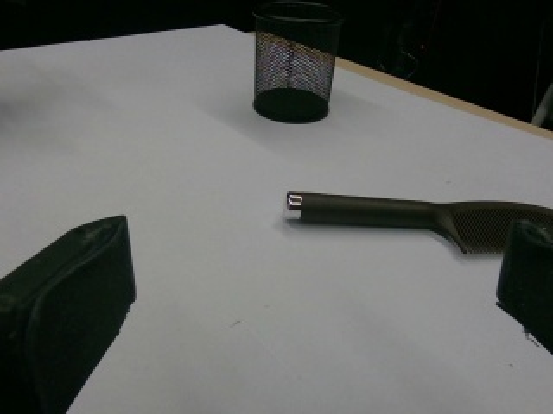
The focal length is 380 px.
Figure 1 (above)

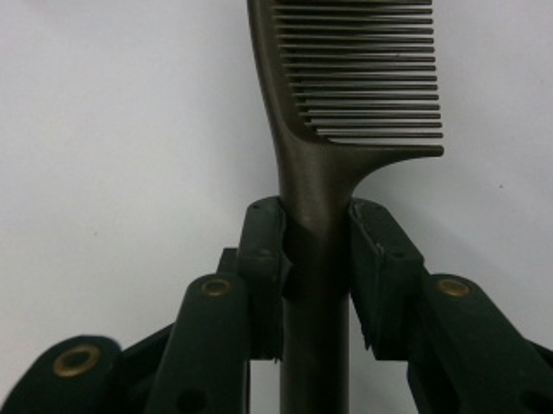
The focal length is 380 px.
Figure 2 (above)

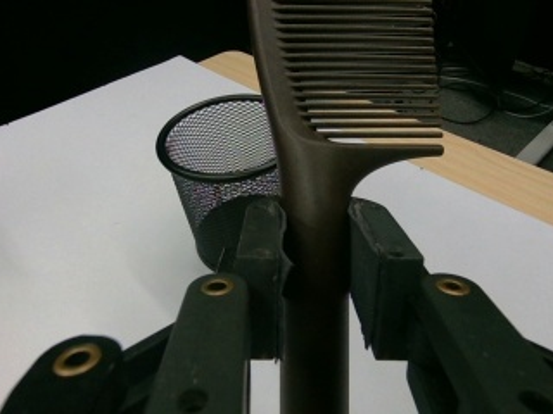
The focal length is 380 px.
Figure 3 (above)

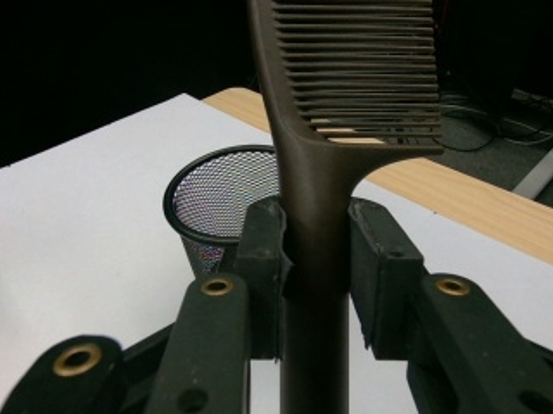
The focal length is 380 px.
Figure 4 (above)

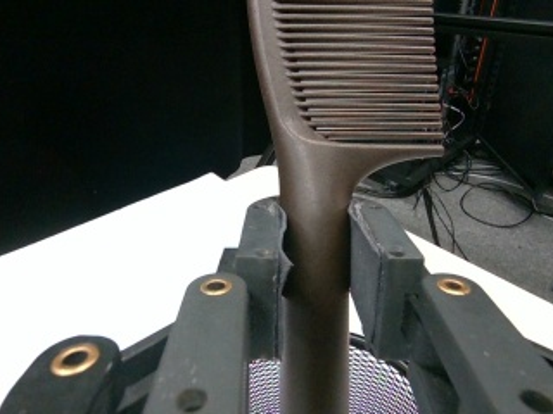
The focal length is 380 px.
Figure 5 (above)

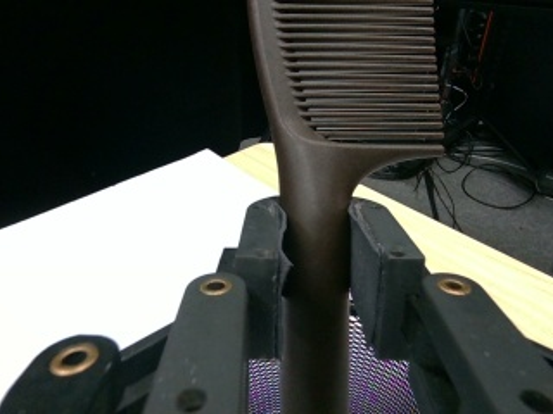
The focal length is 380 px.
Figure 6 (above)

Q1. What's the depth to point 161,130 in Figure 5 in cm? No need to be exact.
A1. 85 cm

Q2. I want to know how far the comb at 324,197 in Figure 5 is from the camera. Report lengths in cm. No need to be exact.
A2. 10 cm

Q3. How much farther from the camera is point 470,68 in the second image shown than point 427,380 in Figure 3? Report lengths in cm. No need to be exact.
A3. 8 cm

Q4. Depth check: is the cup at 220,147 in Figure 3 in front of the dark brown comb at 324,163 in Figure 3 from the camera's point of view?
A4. no

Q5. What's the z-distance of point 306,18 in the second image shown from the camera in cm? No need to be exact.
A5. 9 cm

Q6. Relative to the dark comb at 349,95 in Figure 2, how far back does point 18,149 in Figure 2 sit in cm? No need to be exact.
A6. 7 cm

